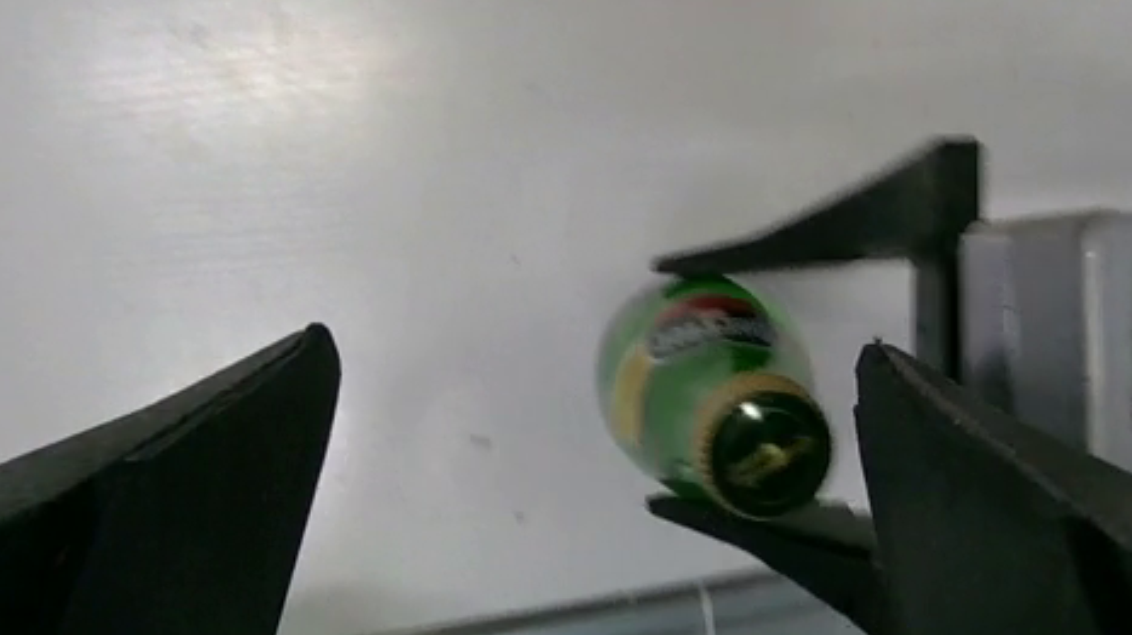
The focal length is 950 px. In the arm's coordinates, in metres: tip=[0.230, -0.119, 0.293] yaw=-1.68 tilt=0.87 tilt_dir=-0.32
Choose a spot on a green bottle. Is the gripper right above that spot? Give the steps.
Green bottle: at (713, 410)
Where the gripper would land: (474, 261)
Error right in the image ~ 0.031 m
Error up in the image ~ -0.017 m
Image right, in the arm's axes = (cos(yaw), sin(yaw)) = (cos(-1.68), sin(-1.68)) = (-0.109, -0.994)
Image up, in the arm's axes = (-sin(yaw), cos(yaw)) = (0.994, -0.109)
Move = error right * image right + error up * image up = 0.031 * (-0.109, -0.994) + (-0.017) * (0.994, -0.109) = (-0.020, -0.029) m
New position = tip + move = (0.230, -0.119) + (-0.020, -0.029) = (0.210, -0.148) m
Length of the move = sqrt((-0.020)**2 + (-0.029)**2) = 0.035 m
Lined up (within 0.02 m)? 0.035 >= 0.02, so no
